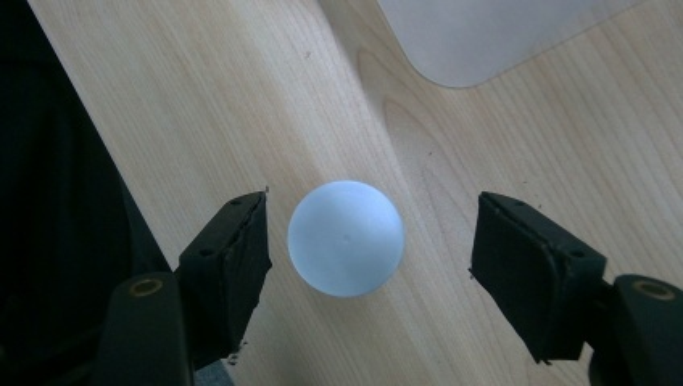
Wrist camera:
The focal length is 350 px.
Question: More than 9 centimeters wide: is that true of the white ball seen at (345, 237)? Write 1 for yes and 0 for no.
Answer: 0

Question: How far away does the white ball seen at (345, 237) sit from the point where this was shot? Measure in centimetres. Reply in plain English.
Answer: By my estimate, the white ball seen at (345, 237) is 12.1 centimeters from the camera.

